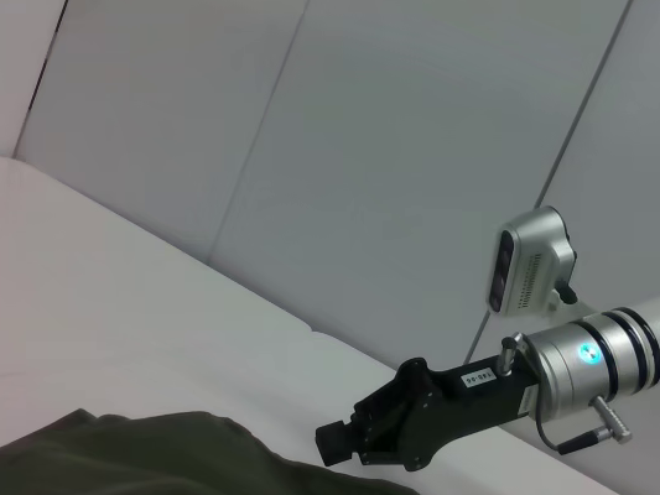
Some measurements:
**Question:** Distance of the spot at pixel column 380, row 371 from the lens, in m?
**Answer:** 0.898 m.

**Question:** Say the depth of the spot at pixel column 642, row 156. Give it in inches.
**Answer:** 32.0 in.

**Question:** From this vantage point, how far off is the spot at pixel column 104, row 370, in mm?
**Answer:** 601 mm.

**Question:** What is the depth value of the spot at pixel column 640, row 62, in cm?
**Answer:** 81.2 cm.

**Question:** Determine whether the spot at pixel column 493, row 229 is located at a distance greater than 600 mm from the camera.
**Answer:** Yep.

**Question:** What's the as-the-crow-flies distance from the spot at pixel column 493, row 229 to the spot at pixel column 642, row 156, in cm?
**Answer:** 17.7 cm.

